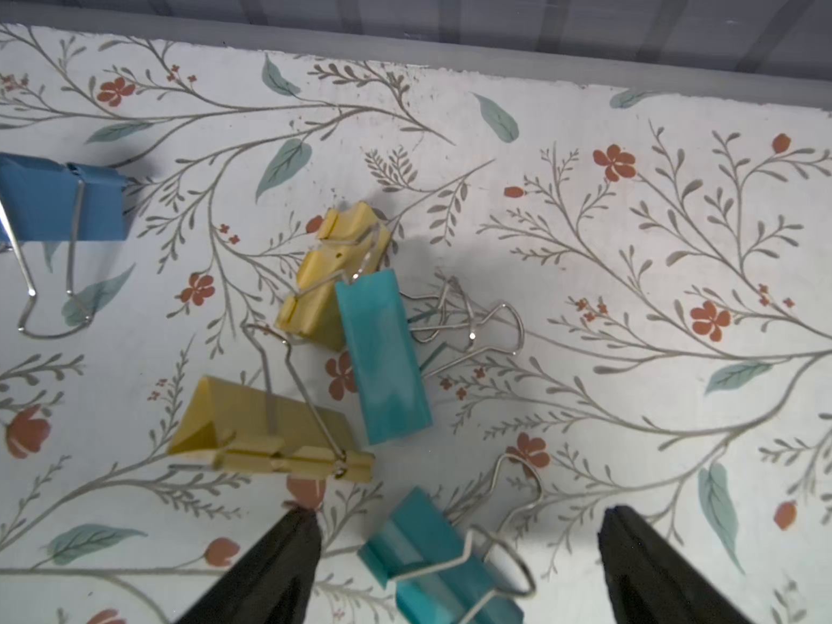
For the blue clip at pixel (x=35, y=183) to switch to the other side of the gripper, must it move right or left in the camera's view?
right
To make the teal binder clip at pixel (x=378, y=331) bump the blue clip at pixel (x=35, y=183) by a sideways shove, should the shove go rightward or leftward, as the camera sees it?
leftward
